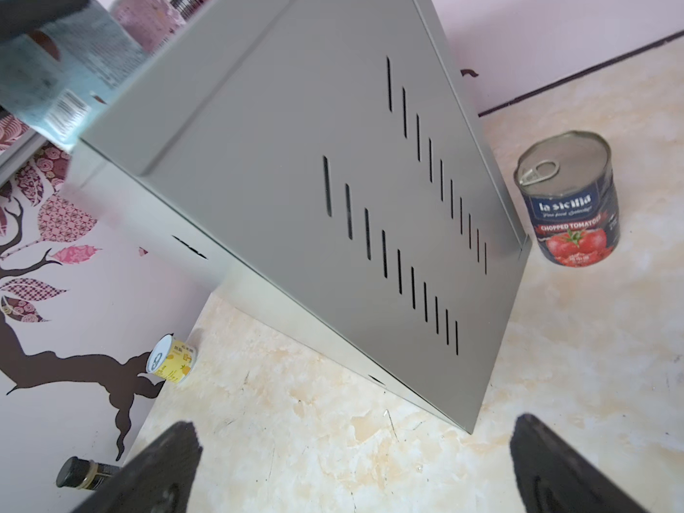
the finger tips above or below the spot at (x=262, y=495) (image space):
above
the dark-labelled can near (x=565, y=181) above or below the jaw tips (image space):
above
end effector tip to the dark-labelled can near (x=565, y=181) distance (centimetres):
27.9
